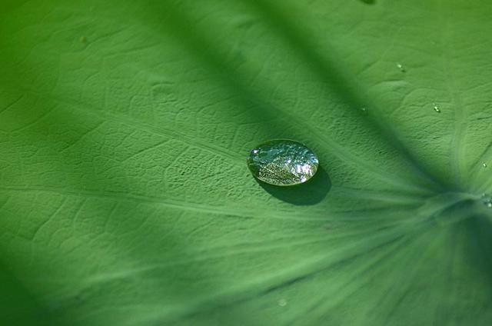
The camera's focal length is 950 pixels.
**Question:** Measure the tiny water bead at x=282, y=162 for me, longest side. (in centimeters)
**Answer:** about 1.2 cm

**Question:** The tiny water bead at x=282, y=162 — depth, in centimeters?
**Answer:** about 15.8 cm

